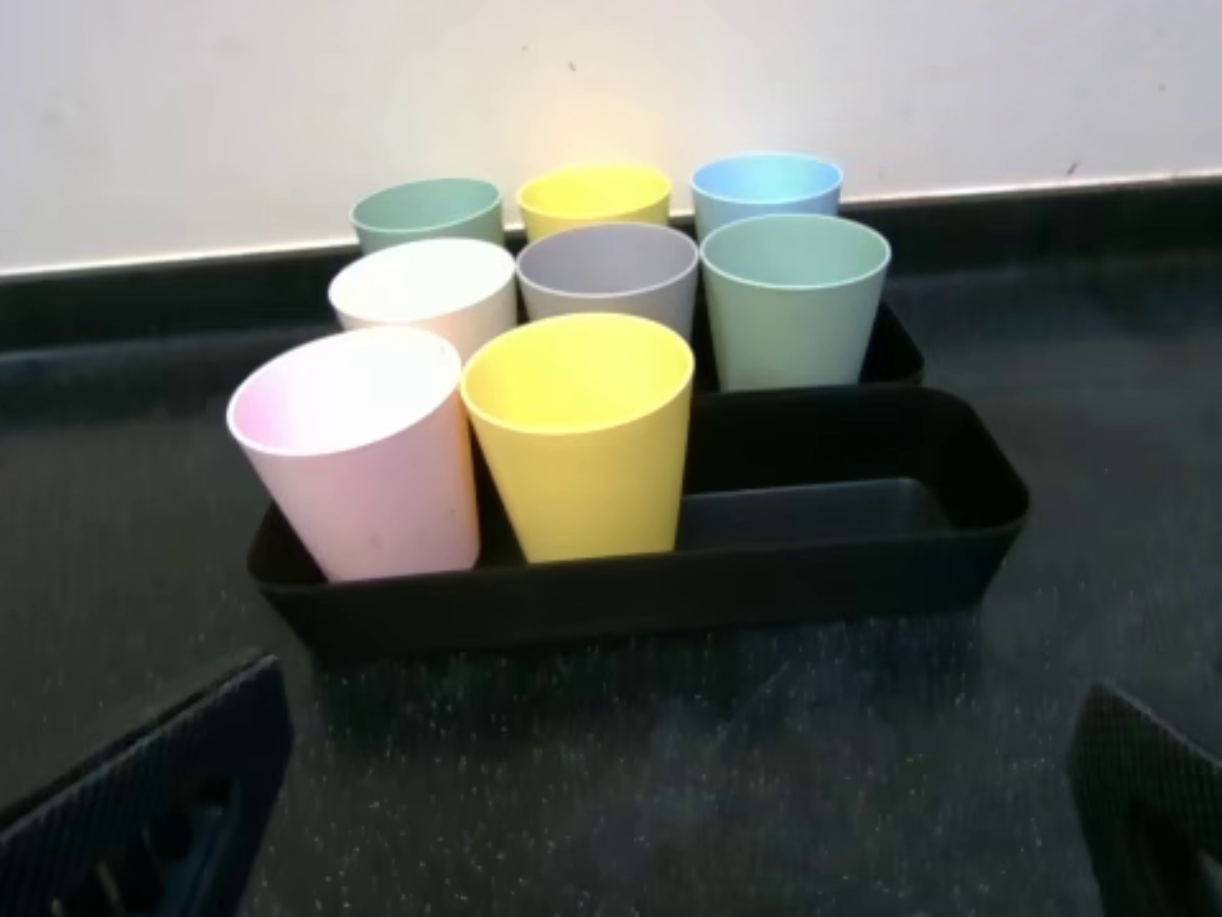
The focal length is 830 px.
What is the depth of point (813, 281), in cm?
36.7
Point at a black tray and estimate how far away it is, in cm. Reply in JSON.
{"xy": [854, 495], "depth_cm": 33.6}
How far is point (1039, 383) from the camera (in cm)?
40.5
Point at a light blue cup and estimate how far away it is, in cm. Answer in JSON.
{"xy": [782, 174], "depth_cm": 43.5}
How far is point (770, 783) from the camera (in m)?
0.241
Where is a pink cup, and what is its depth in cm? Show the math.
Location: (344, 419)
Edges: (338, 333), (362, 577)
Apparent size = sqrt((362 - 338)**2 + (577 - 333)**2) = 245 px
Real size ~ 8.8 cm
Depth = focal length * real size / apparent size = 830 * 8.8 / 245 = 29.8 cm
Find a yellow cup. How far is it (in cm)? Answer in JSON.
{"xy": [579, 383], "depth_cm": 30.3}
